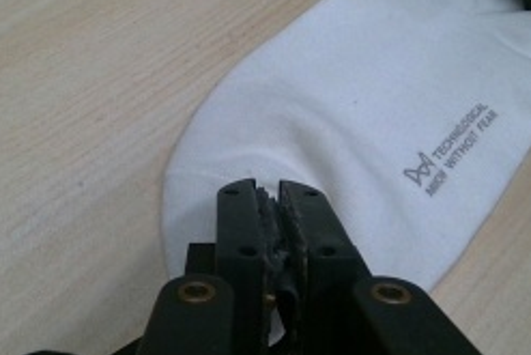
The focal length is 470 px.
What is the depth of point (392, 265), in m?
0.121
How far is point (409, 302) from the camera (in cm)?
6.1
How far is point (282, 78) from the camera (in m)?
0.137
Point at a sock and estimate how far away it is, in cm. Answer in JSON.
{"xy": [388, 106], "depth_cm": 14.2}
